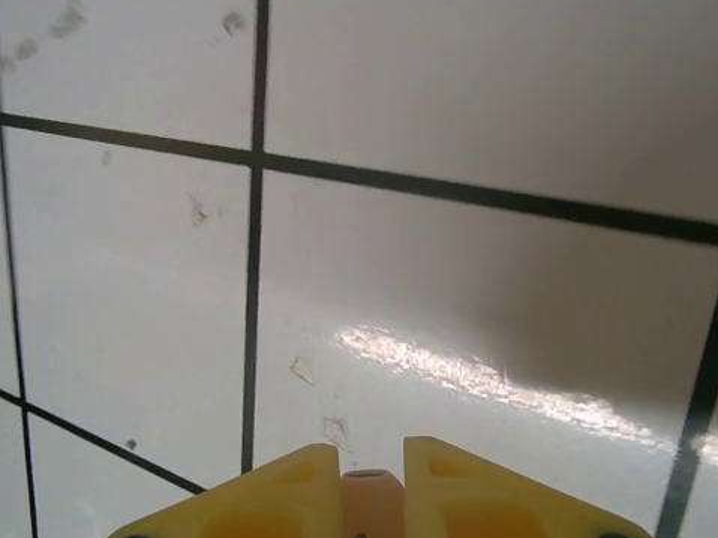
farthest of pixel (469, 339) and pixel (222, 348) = Pixel (222, 348).
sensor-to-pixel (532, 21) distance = 104 mm.
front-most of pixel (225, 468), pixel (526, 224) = Pixel (526, 224).
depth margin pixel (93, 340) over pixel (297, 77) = 55 mm.
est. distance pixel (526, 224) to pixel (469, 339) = 27 mm.
